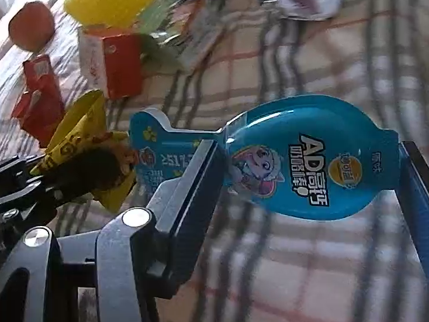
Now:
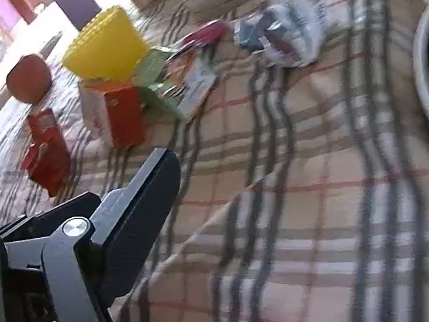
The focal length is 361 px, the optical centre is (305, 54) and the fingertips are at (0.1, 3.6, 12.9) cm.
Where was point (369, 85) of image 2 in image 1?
[392, 45]
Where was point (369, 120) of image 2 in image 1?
[390, 84]
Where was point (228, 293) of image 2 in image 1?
[216, 267]
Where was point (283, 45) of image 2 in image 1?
out of view
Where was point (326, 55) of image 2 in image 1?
[346, 11]
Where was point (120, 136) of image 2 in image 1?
[116, 86]
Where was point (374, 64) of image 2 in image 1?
[399, 23]
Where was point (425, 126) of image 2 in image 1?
out of view
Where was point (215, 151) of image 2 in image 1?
[216, 108]
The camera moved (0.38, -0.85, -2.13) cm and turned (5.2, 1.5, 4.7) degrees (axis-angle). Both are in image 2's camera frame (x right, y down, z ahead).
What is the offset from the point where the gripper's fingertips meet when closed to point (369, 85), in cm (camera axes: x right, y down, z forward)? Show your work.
Same point in image 1: (392, 45)
Lens distortion: too large to triangulate
Depth ≈ 19.3 cm
Right of the camera = (x − centre x) × depth ÷ focal length = (369 − 305) × 19.3 ÷ 361 = 3.4 cm
Down from the camera = (y − centre y) × depth ÷ focal length = (85 − 54) × 19.3 ÷ 361 = 1.7 cm
Offset = (right, down, depth) − fingertips = (3.4, 1.7, 19.3) − (0.1, 3.6, 12.9) = (3.3, -1.9, 6.4) cm
Between the fingers? no
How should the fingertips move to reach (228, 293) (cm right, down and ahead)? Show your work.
Same point in image 1: (216, 267)
Lens distortion: too large to triangulate
Depth ≈ 15.5 cm
Right of the camera ≈ -4.0 cm
Down from the camera ≈ 12.4 cm
Offset = (right, down, depth) − fingertips = (-4.0, 12.4, 15.5) − (0.1, 3.6, 12.9) = (-4.1, 8.8, 2.6) cm
Between the fingers? no
